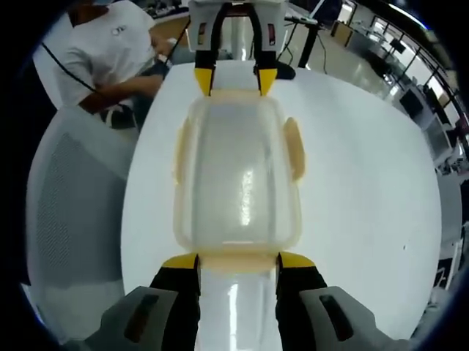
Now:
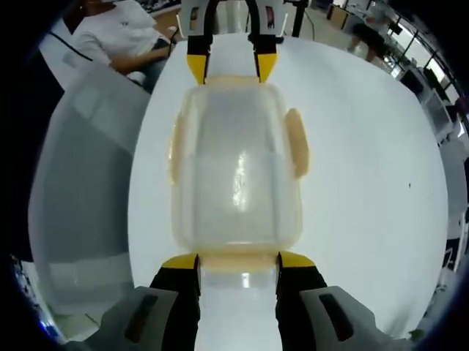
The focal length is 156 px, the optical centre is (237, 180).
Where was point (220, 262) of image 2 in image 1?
moved
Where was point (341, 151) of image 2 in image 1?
[341, 236]
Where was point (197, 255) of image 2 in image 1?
on the gripper
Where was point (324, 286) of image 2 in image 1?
on the gripper
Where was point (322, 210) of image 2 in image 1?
hidden
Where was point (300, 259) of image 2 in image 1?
on the gripper
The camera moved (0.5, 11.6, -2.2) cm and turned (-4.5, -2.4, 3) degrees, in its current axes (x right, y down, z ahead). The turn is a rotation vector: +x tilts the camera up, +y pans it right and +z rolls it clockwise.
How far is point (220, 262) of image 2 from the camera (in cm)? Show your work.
In image 1: it moved, so can't triangulate
Estimated depth ≈ 10.7 cm
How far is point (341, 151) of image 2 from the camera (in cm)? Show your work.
In image 1: (341, 236)
Lens distortion: too large to triangulate
Estimated depth ≈ 21.5 cm
